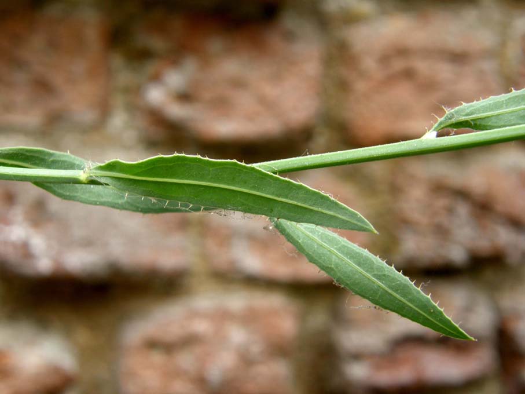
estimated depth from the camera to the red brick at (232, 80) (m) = 1.07
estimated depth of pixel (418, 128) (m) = 1.09
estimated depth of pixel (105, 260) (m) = 1.04
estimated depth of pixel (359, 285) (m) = 0.53
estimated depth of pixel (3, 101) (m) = 1.02
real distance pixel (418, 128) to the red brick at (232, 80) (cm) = 23
